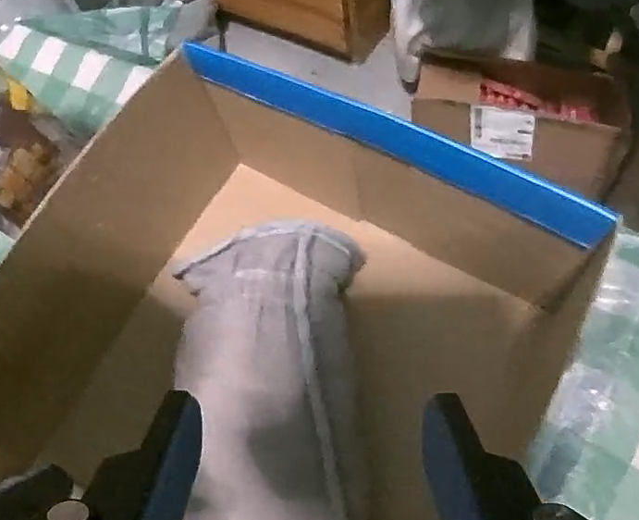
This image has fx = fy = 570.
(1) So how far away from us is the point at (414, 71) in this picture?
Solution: 74 centimetres
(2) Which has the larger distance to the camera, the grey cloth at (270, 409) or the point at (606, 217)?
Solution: The grey cloth at (270, 409)
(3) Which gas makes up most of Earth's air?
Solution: Nitrogen makes up most of Earth's air.
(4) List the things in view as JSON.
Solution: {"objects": ["open cardboard box", "blue edge strip", "grey fabric bundle", "gripper fingers", "green and white checkered material", "smaller cardboard box with white label", "red items", "wooden furniture or box"]}
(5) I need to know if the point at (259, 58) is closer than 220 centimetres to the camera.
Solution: Yes
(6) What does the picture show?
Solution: A grey fabric bundle lies in an open cardboard box with a blue strip along one edge, with two dark gripper fingers in front and other boxes and checkered material around it.
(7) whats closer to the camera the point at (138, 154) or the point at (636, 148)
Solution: The point at (138, 154)
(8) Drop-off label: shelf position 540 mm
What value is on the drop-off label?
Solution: The drop-off label gives 540 mm.
